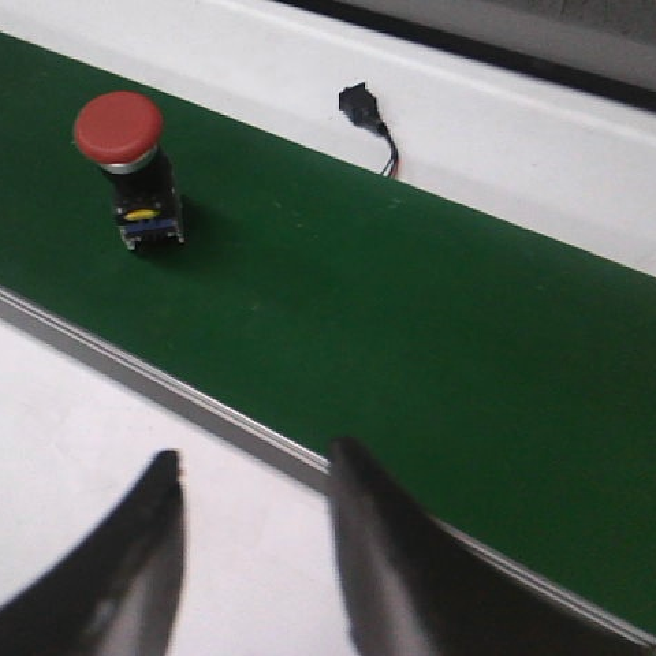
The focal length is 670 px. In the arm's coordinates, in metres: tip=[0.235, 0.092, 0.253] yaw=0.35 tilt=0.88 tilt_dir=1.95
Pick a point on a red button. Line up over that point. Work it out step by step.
Red button: pixel (119, 126)
Spot straight below the gripper: (288, 629)
Error right in the picture: about -0.057 m
Error up in the picture: about 0.165 m
Picture right, in the arm's axes = (cos(yaw), sin(yaw)) = (cos(0.35), sin(0.35)) = (0.939, 0.343)
Picture up, in the arm's axes = (-sin(yaw), cos(yaw)) = (-0.343, 0.939)
Move = error right * picture right + error up * picture up = -0.057 * (0.939, 0.343) + 0.165 * (-0.343, 0.939) = (-0.110, 0.135) m
New position = tip + move = (0.235, 0.092) + (-0.110, 0.135) = (0.125, 0.227) m
Distance to move = sqrt((-0.110)^2 + 0.135^2) = 0.174 m
Lined up before moving (within 0.02 m)? 0.174 >= 0.02, so no
